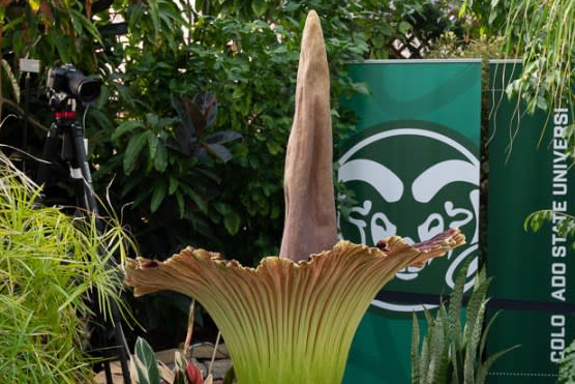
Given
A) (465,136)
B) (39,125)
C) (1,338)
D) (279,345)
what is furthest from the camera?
(465,136)

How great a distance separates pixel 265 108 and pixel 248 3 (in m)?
0.63

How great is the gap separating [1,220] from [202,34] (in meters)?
2.90

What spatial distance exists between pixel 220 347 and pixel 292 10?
6.09ft

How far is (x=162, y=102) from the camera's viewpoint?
4.99 metres

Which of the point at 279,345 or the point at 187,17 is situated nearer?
the point at 279,345

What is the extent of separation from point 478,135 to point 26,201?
2955 millimetres

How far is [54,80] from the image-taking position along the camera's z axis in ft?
10.8

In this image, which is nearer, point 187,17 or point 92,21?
point 92,21

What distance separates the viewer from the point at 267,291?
239cm

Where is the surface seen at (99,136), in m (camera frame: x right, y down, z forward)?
(-0.88, -0.26, 4.52)

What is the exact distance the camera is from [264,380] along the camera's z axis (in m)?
2.52

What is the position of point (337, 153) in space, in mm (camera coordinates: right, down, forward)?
(269, -205, 5246)

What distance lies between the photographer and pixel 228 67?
478 cm

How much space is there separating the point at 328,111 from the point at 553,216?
7.93 ft

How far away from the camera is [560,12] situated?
118 inches

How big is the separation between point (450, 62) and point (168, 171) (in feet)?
5.10

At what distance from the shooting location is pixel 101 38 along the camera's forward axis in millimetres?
4535

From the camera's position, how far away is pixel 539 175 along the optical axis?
506cm

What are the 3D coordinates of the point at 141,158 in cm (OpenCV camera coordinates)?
(-70, -16, 463)

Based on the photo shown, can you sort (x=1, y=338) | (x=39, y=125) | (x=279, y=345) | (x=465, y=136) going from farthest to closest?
(x=465, y=136) > (x=39, y=125) > (x=279, y=345) > (x=1, y=338)

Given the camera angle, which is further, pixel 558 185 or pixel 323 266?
pixel 558 185

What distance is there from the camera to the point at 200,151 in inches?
181
